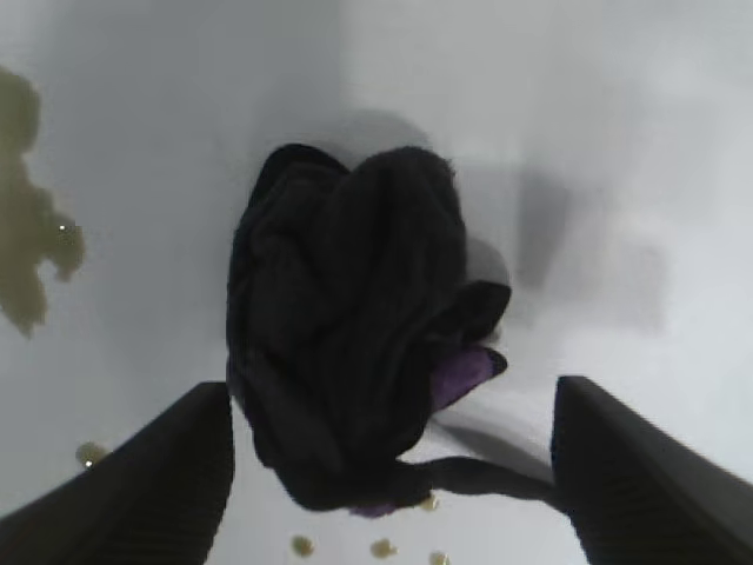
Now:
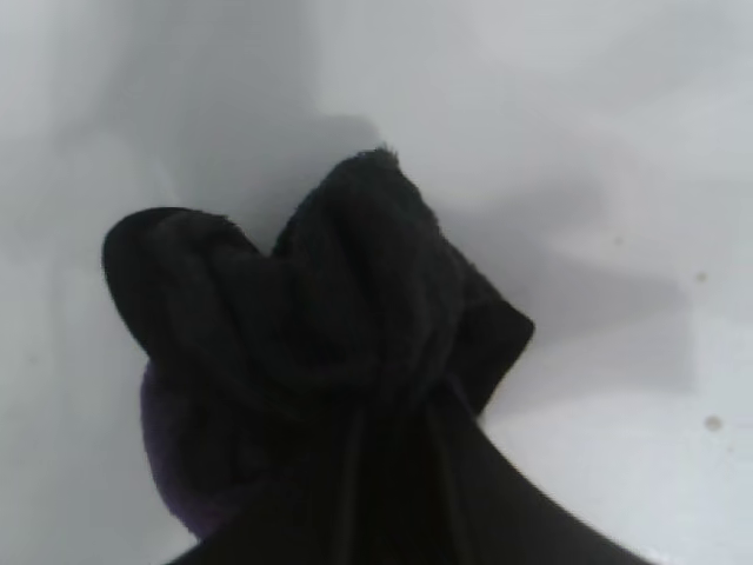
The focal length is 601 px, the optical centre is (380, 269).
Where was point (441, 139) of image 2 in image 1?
out of view
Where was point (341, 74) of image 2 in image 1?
out of view
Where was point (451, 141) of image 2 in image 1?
out of view
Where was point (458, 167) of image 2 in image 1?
out of view
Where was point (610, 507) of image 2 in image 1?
out of view
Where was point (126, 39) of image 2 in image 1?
out of view
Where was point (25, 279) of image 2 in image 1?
out of view
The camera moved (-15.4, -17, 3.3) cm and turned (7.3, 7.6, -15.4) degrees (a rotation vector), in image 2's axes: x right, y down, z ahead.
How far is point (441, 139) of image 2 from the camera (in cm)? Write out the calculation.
Match in image 1: out of view, so can't triangulate
Estimated depth ≈ 15.1 cm
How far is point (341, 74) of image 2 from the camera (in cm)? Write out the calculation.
Match in image 1: out of view, so can't triangulate
Estimated depth ≈ 15.2 cm
